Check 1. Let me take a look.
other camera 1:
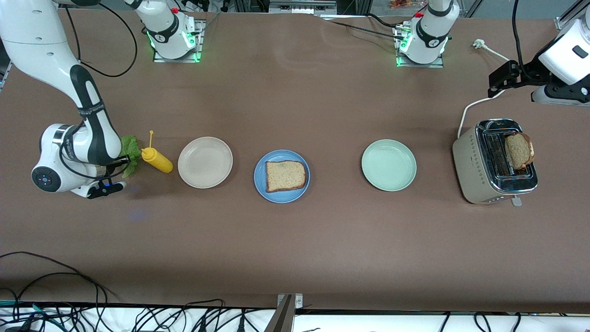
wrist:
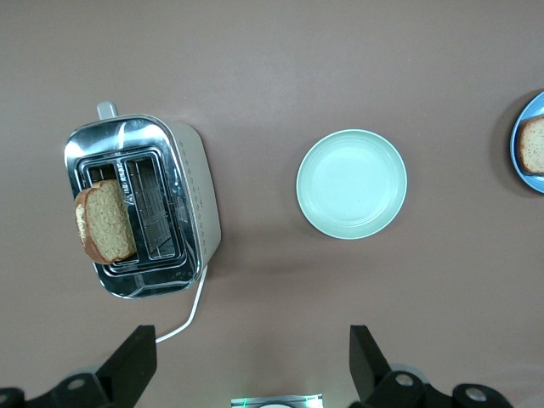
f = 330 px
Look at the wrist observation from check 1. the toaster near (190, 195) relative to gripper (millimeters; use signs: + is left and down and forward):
[104, -53, 290]
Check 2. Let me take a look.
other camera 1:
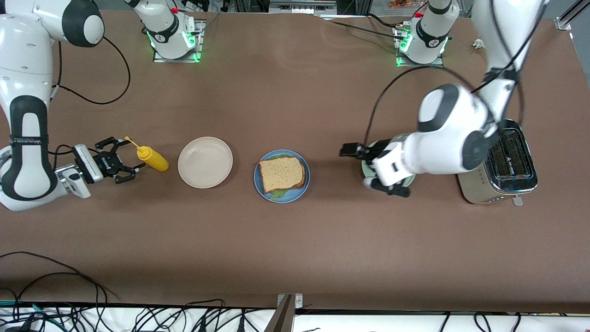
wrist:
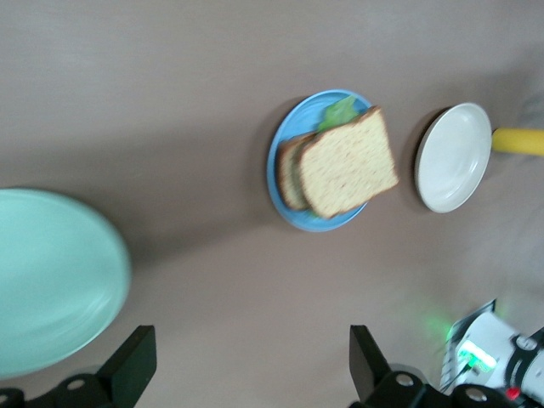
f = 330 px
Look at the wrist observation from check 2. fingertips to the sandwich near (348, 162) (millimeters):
316
